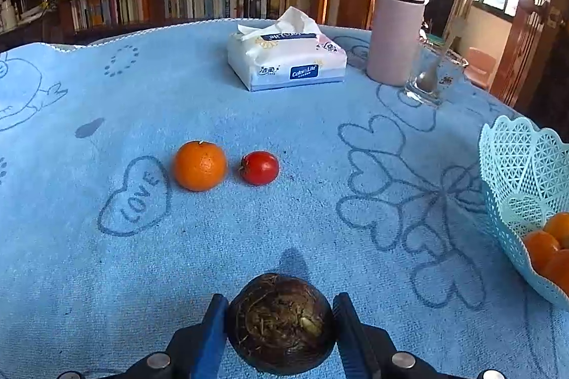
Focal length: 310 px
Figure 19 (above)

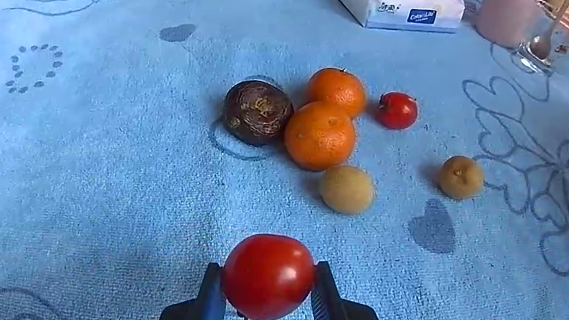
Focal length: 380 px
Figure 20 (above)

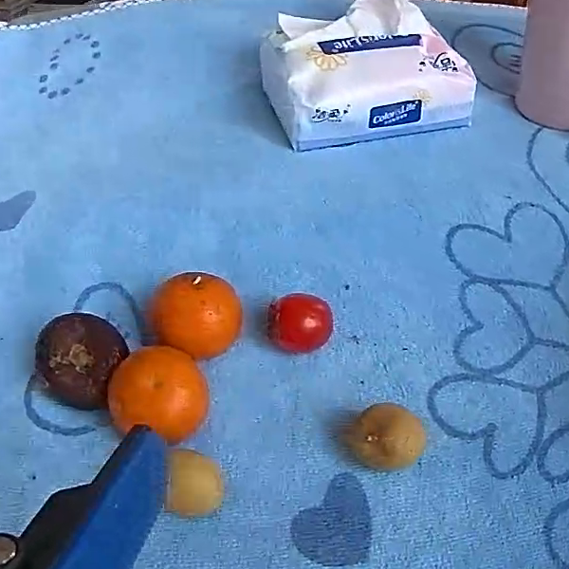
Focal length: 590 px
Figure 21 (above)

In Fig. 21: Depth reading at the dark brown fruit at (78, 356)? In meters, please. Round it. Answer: About 0.21 m.
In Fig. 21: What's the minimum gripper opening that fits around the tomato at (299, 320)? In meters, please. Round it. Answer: About 0.03 m.
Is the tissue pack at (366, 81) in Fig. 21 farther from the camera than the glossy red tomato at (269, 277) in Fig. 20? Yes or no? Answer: Yes.
